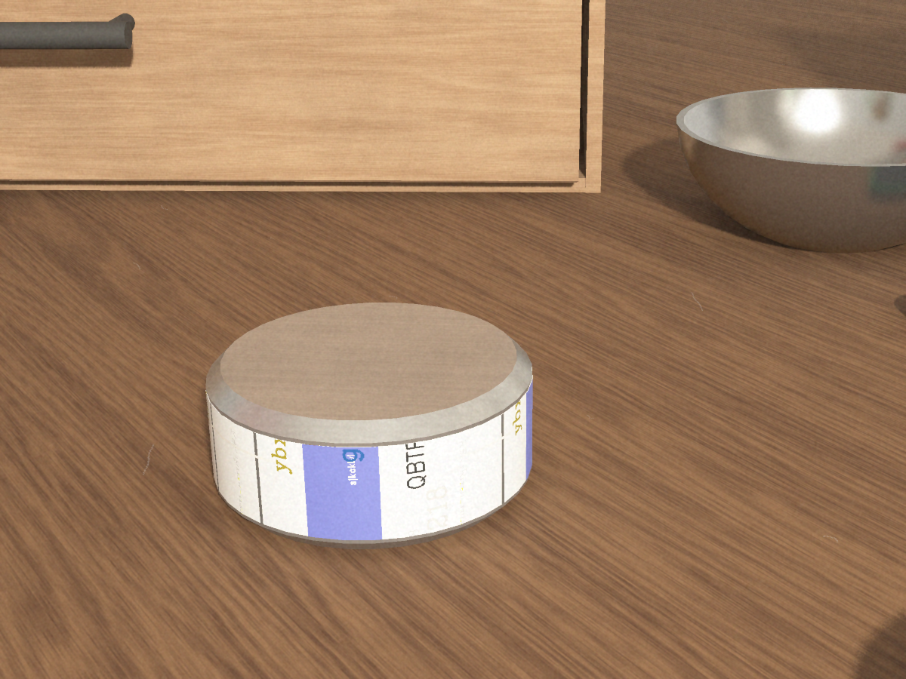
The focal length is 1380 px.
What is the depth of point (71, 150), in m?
0.610
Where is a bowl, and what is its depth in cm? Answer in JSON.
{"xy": [800, 187], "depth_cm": 49.3}
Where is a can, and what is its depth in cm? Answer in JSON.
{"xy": [371, 424], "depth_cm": 32.2}
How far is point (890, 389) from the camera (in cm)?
41.6
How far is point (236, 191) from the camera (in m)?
0.624
